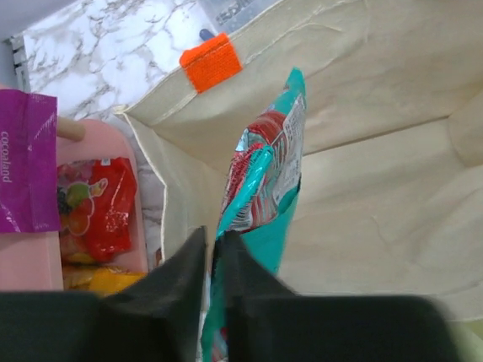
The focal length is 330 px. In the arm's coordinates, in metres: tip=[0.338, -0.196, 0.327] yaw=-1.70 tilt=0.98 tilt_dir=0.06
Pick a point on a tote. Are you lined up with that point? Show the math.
Tote: pixel (396, 213)
Where the gripper would land if lowered vertically: (289, 226)
Gap right in the picture ≈ 0.116 m
Gap up in the picture ≈ 0.015 m
Picture right, in the arm's axes = (cos(yaw), sin(yaw)) = (cos(-1.70), sin(-1.70)) = (-0.129, -0.992)
Picture up, in the arm's axes = (-sin(yaw), cos(yaw)) = (0.992, -0.129)
Move = gap right × picture right + gap up × picture up = 0.116 × (-0.129, -0.992) + 0.015 × (0.992, -0.129) = (0.000, -0.117) m
Target = tip + move = (0.338, -0.196) + (0.000, -0.117) = (0.338, -0.313) m
Distance to move = √(0.000² + (-0.117)²) = 0.117 m
Lined up (within 0.02 m)? 0.117 ≥ 0.02, so no
